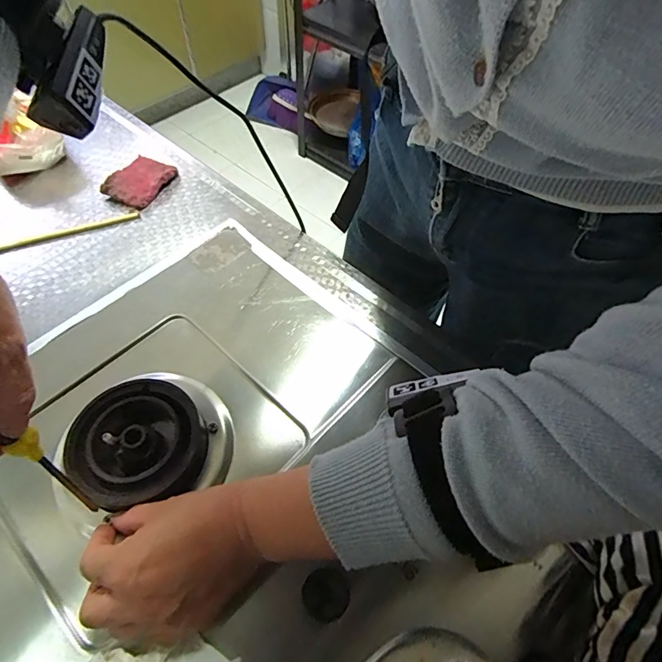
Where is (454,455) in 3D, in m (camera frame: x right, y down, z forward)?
(0.057, 0.057, 0.200)

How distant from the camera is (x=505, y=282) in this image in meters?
0.41

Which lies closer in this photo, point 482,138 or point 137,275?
point 482,138

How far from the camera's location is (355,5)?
160.2 cm

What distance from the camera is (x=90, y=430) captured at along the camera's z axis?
0.35 m

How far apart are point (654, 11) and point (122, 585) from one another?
35.1 centimetres

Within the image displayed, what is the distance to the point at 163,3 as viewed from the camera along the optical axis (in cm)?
202.9

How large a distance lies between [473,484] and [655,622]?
0.553 feet

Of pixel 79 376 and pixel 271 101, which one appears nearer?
pixel 79 376

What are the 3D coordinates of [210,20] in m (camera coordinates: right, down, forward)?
(-0.529, -1.359, 1.915)

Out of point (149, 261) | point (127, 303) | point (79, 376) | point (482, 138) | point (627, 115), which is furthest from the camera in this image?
point (149, 261)

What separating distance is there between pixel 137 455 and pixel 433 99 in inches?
13.28

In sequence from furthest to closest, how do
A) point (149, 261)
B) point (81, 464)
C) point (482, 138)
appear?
1. point (149, 261)
2. point (81, 464)
3. point (482, 138)

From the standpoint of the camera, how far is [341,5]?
1.59 metres

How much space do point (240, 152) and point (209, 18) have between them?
549 millimetres

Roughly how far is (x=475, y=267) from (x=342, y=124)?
161.0cm

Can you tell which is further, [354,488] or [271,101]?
[271,101]

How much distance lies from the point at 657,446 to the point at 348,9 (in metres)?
1.89

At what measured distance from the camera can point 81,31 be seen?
0.25 m

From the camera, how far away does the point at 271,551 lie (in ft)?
0.87

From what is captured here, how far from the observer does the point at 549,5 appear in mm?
157

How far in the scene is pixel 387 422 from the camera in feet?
0.82

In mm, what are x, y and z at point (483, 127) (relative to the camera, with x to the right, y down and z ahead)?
(92, -123, 264)
